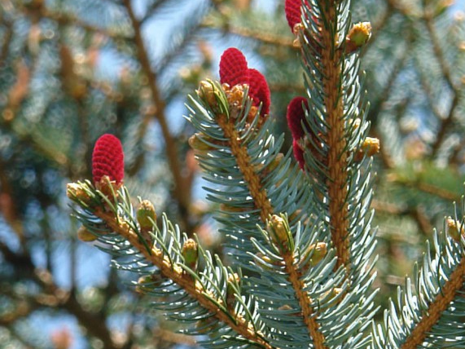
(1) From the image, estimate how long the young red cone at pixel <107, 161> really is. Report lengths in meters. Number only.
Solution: 0.021
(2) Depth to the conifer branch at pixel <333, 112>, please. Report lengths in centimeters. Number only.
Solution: 63.6
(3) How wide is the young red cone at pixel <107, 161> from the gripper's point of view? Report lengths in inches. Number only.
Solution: 0.5
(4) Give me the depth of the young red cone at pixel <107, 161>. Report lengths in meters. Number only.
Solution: 0.622
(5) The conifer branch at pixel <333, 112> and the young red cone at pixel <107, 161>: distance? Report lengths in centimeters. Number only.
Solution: 9.6
